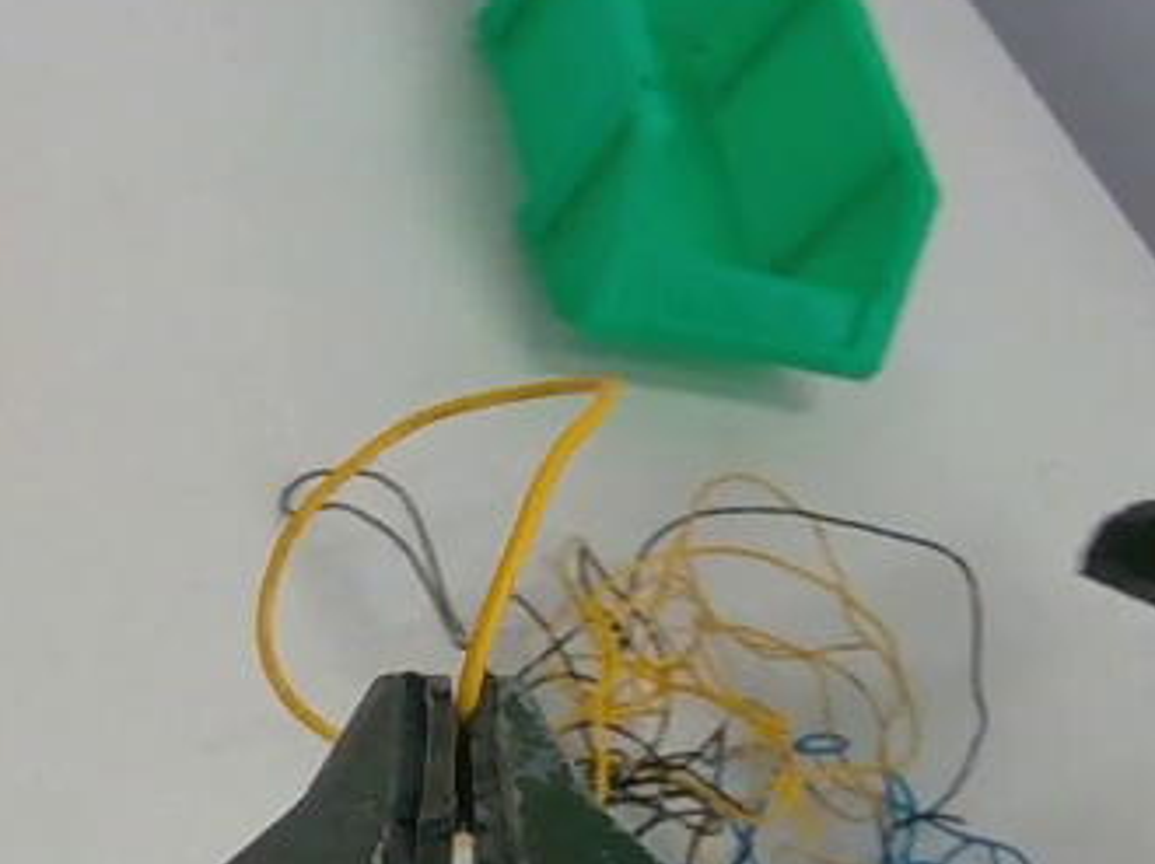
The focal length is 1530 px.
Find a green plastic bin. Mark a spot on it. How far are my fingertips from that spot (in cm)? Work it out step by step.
Where the fingertips would meet: pixel (467, 712), depth: about 14.9 cm
Green plastic bin: pixel (715, 134), depth: about 59.6 cm
Ahead = object depth - fingertip depth = 59.6 - 14.9 = 44.7 cm
Right of the fingertips: about 9.3 cm
Down from the fingertips: about -17.1 cm
Straight-line distance = sqrt(ahead^2 + right^2 + down^2) = sqrt(44.7^2 + 9.3^2 + (-17.1)^2) = 48.8 cm
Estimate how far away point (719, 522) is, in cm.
49.9
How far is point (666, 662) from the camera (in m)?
0.46
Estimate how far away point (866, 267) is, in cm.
52.0
